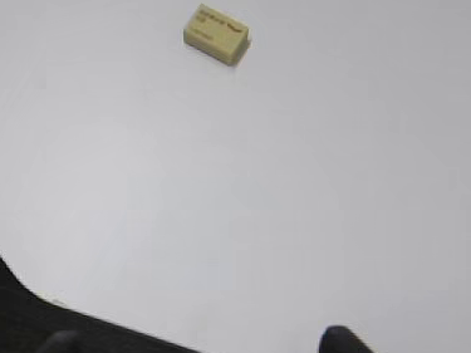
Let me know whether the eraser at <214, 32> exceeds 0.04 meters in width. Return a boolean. false
